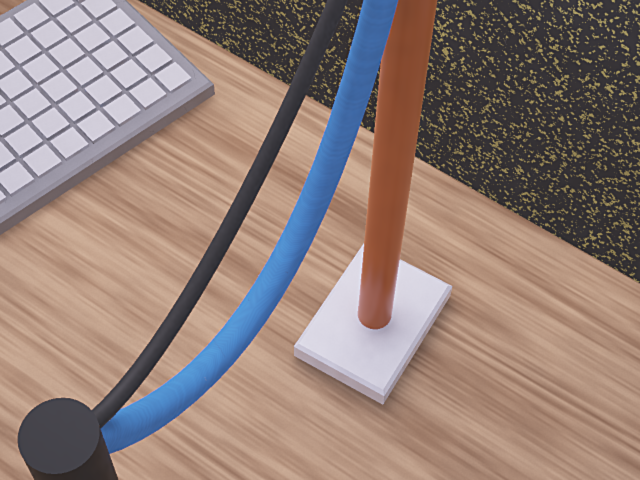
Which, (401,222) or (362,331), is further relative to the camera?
(362,331)

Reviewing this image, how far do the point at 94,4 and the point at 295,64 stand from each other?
1.114 ft

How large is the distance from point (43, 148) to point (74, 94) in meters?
0.04

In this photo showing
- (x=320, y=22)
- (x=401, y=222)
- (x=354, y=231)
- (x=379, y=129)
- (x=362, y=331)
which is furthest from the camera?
(x=354, y=231)

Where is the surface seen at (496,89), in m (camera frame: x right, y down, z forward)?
(0.136, -0.116, 0.936)

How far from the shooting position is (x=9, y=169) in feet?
2.28

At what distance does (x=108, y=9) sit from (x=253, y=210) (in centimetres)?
16.8

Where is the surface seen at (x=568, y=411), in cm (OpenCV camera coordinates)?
(13.2, 9.1, 64.2)

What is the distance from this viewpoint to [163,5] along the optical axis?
3.745 feet

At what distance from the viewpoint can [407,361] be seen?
64.7 cm

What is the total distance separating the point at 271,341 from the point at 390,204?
0.488ft

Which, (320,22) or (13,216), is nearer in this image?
(320,22)

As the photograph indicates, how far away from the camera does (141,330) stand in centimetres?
66.3

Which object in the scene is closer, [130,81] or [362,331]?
[362,331]

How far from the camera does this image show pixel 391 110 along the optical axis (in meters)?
0.49

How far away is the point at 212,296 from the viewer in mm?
675

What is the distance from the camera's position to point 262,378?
0.65 m

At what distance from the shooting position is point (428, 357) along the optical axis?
0.66m

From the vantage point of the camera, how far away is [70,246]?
690 mm

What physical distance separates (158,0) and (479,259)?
56.4 centimetres

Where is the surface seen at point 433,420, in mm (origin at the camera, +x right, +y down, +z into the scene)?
(60, 95, 638)

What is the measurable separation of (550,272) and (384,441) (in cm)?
14.1

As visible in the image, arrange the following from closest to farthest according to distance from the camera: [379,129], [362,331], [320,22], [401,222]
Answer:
[320,22] < [379,129] < [401,222] < [362,331]
